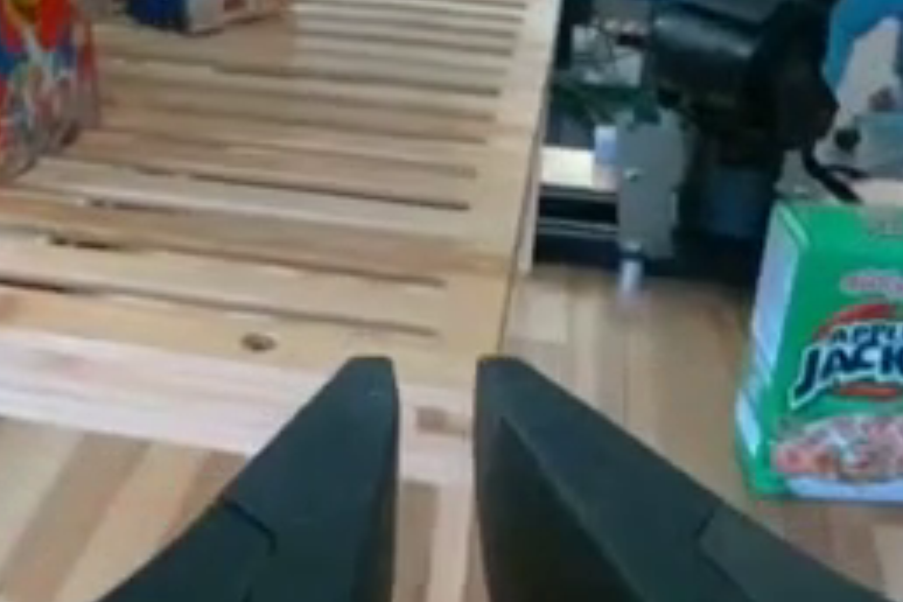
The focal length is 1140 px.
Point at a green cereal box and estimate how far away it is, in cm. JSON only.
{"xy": [869, 281], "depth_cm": 44.3}
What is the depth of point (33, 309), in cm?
28.8
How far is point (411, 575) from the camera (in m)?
0.44
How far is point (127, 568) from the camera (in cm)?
44.2
